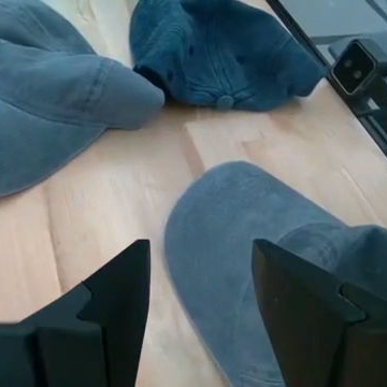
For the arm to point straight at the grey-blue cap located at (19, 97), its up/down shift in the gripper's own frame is 1.4 in up.
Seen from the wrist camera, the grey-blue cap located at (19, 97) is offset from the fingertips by 5.1 in left.
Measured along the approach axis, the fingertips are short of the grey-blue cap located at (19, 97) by 7.1 in.
